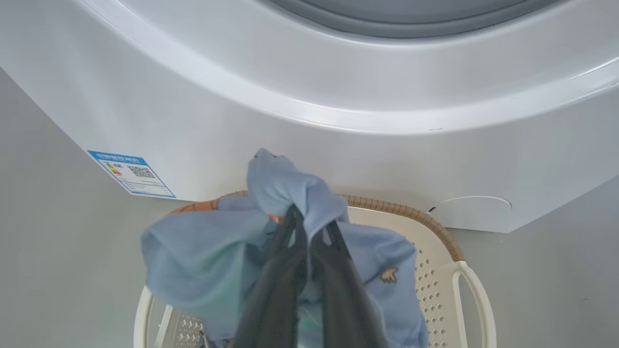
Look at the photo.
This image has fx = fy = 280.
the surface at (532, 72) compared to the surface at (371, 194), nearer:
surface at (532, 72)
the surface at (585, 260) range from camera (inches):
15.9
more distant: the surface at (38, 72) or the surface at (568, 295):
surface at (568, 295)
the surface at (34, 186) distance to camera (inches):
16.3
